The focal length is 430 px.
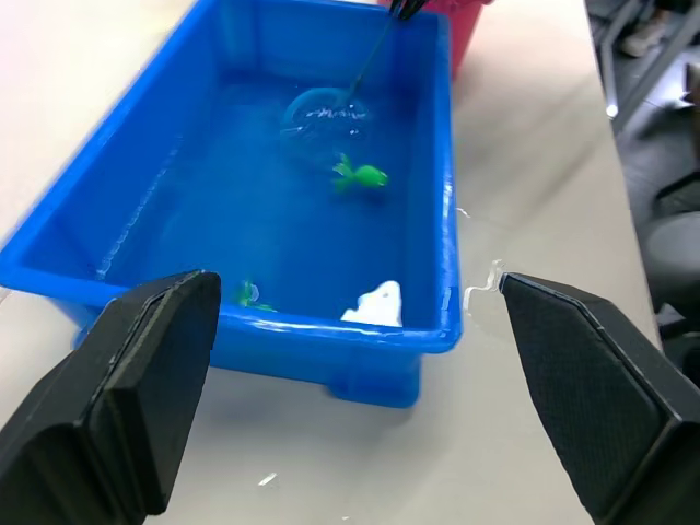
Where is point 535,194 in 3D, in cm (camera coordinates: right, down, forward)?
(14.9, -5.1, 33.3)

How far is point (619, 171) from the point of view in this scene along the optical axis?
360mm

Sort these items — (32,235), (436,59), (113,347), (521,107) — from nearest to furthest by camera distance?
(113,347) < (32,235) < (436,59) < (521,107)

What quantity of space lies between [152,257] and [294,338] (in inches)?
4.91

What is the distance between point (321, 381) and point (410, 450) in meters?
0.056

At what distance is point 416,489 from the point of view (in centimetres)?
20.0

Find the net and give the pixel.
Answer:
(326, 114)

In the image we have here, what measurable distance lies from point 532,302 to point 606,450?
3.1cm

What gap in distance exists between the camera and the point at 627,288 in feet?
0.941

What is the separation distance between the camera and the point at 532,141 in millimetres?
374

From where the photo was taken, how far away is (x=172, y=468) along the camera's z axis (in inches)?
2.73

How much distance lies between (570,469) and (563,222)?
284 millimetres

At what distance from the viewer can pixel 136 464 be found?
2.45 inches

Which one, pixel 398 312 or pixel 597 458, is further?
pixel 398 312

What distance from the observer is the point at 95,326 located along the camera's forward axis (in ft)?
0.219

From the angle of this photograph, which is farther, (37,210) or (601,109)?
(601,109)

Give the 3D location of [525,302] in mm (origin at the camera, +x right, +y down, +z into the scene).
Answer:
(39, 9, 91)

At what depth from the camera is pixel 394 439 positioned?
21.3cm
